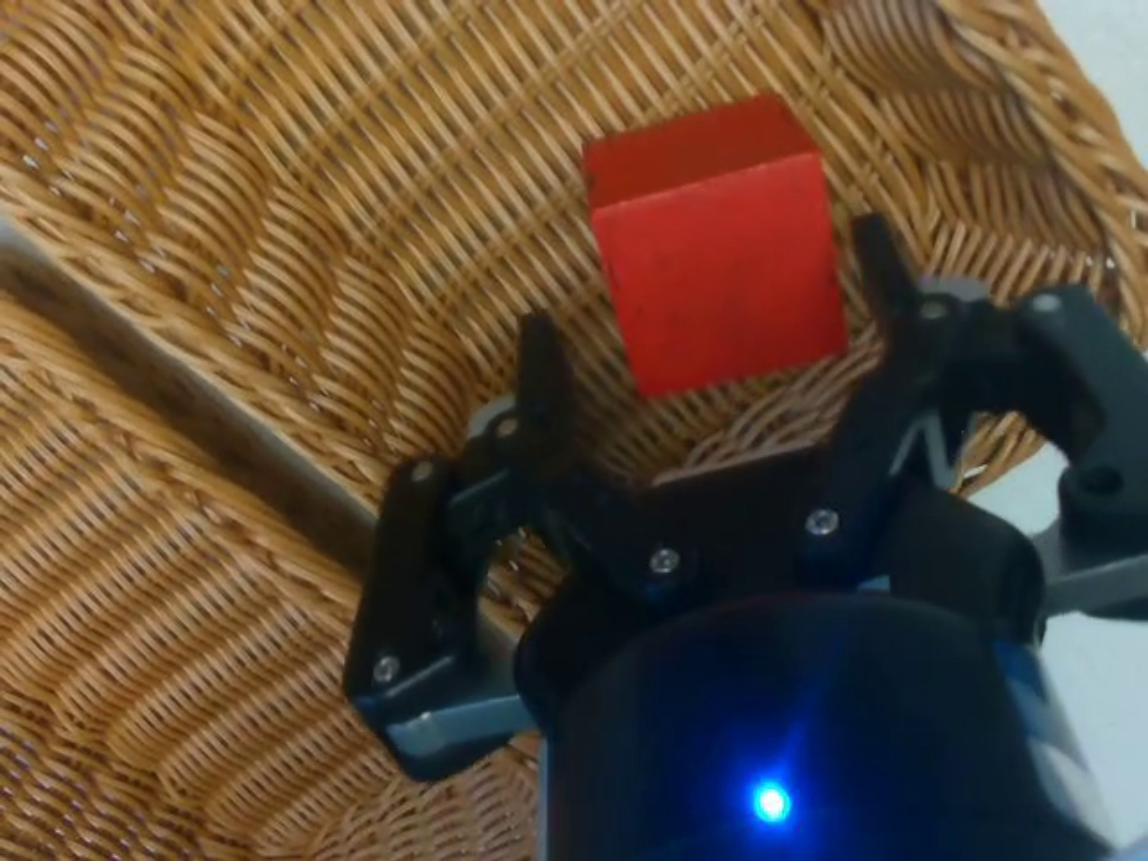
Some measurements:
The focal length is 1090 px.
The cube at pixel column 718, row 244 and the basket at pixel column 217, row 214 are 122 mm apart.
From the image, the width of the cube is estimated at 50 mm.
